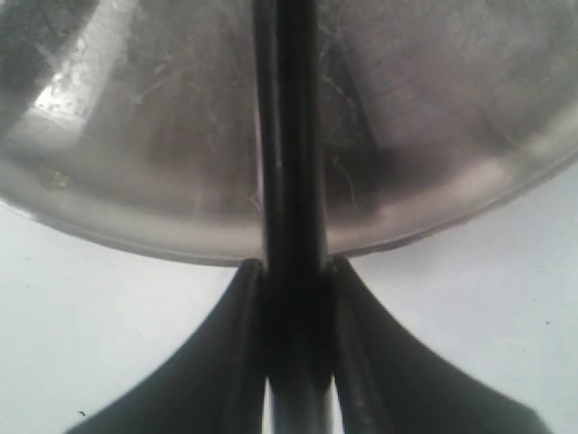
1. What's the range from the camera to the knife near (287, 136)?
A: 6.2 cm
B: 10.5 cm
C: 30.2 cm
D: 17.8 cm
B
2. For the log: distance between point (250, 330) and the knife near (287, 136)?
A: 4.5 cm
B: 8.5 cm
A
3. distance camera point (173, 399)
A: 6.5 cm
B: 3.4 cm
A
4. Find the depth of point (356, 330).
A: 4.3 cm
B: 15.8 cm
C: 8.2 cm
D: 30.4 cm
C
